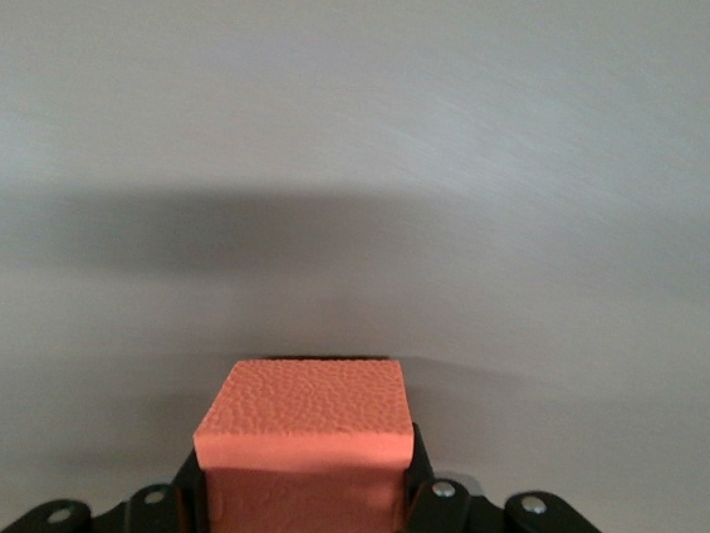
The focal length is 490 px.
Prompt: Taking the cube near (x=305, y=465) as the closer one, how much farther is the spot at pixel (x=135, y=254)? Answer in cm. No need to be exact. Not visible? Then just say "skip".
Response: 4

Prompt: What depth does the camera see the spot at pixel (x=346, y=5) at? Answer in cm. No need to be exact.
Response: 16

